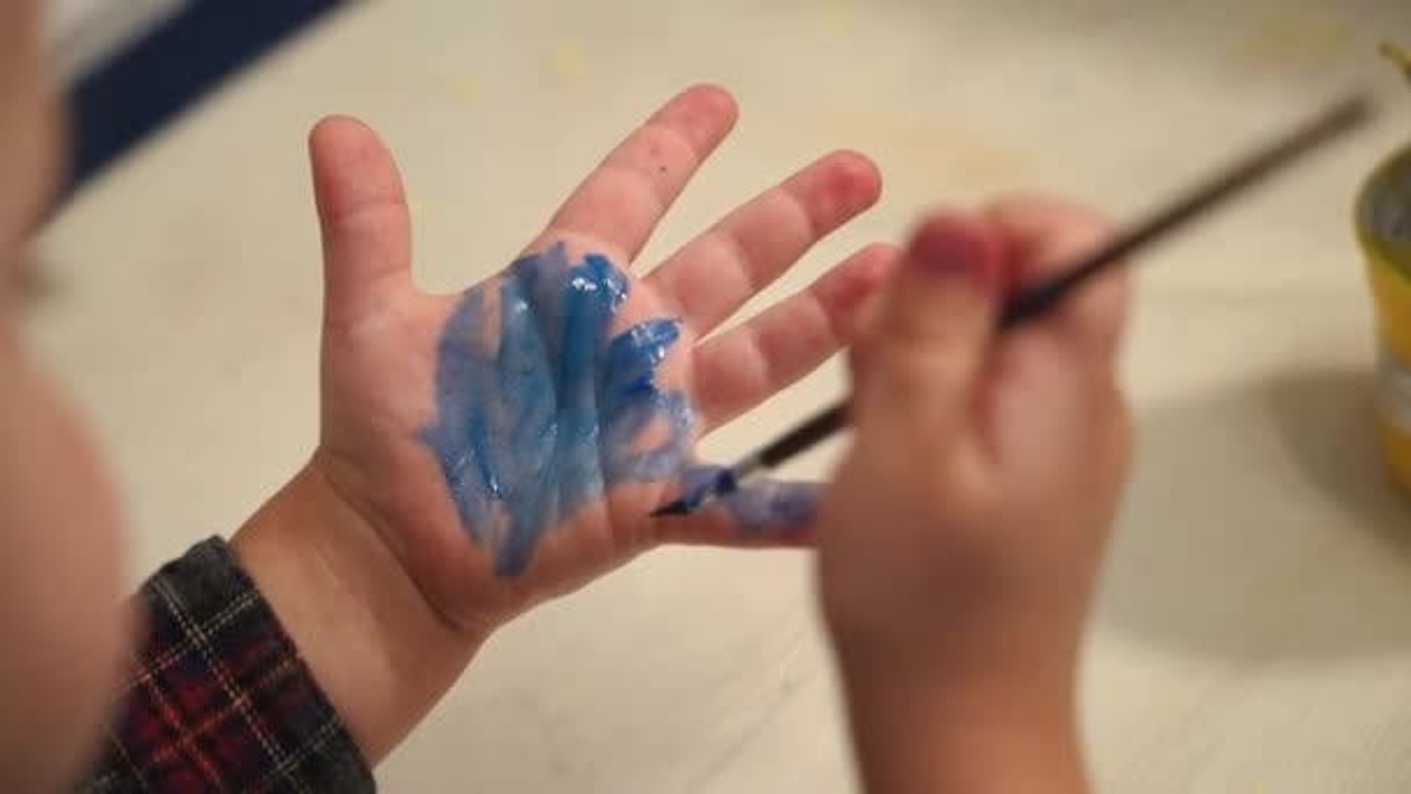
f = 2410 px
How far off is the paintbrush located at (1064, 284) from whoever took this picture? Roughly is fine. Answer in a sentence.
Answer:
The paintbrush located at (1064, 284) has a depth from the camera of 47cm.
